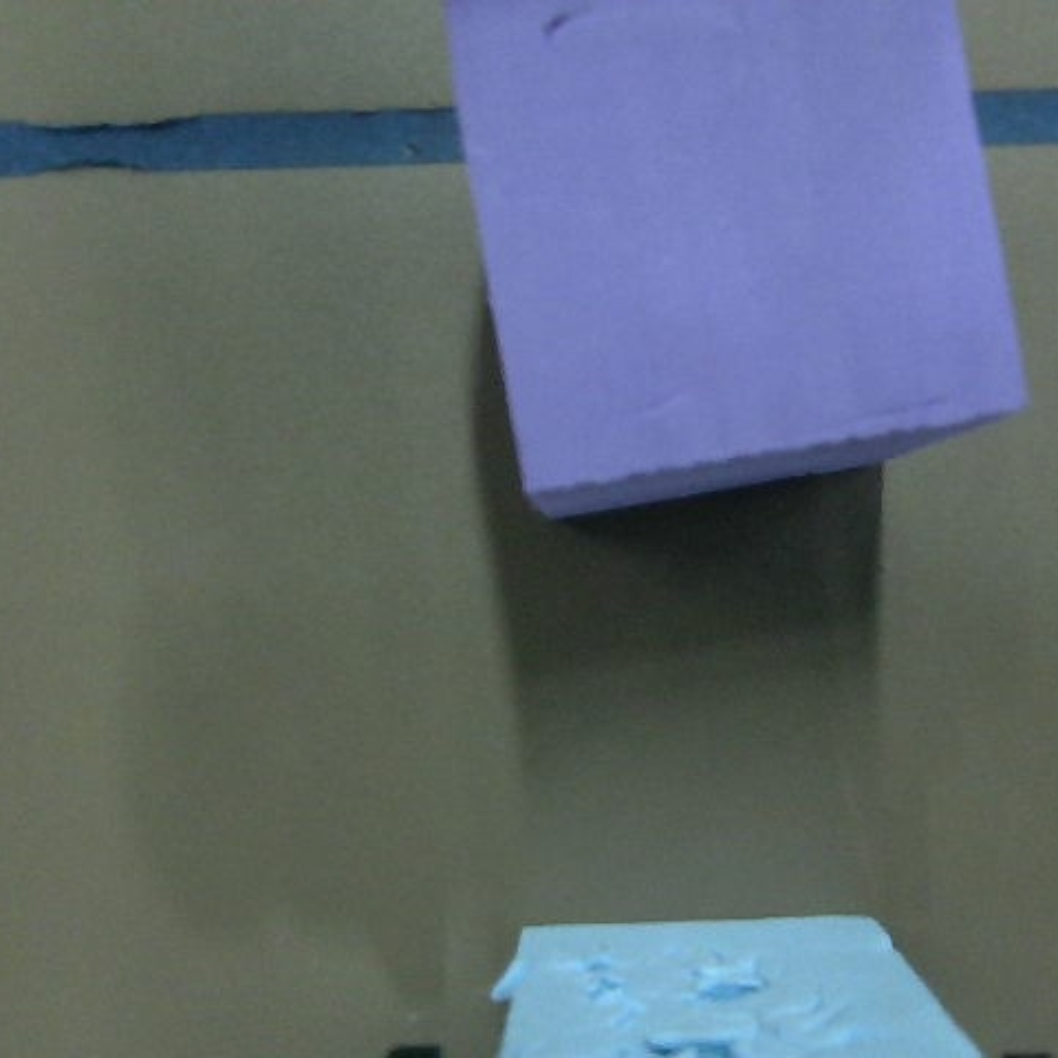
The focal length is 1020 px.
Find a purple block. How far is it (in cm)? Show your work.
Position in the image: (739, 230)
Edges: (486, 261), (986, 176)
Span in the image = sqrt((986 - 486)^2 + (261 - 176)^2) = 507 px
Actual span ≈ 5.9 cm
Depth = focal length * actual span / span in the image = 1020 * 5.9 / 507 = 11.9 cm
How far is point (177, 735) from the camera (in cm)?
17.2
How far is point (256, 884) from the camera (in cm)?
17.1
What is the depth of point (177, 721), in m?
0.172
